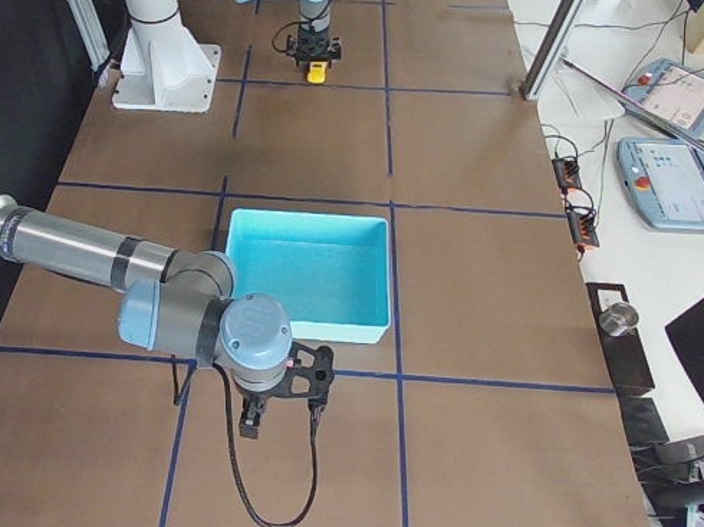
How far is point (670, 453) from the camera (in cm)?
101.4
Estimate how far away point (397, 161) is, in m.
1.314
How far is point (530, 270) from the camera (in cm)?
114.0
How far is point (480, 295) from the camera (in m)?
1.110
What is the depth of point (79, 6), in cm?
129.4
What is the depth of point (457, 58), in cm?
154.8
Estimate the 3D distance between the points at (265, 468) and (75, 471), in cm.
32.7
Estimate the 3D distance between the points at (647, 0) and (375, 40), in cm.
108.2
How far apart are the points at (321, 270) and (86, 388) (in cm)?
50.9
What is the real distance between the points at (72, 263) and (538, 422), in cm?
83.8
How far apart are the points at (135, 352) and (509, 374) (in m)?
0.719
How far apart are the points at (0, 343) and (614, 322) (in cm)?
123.2
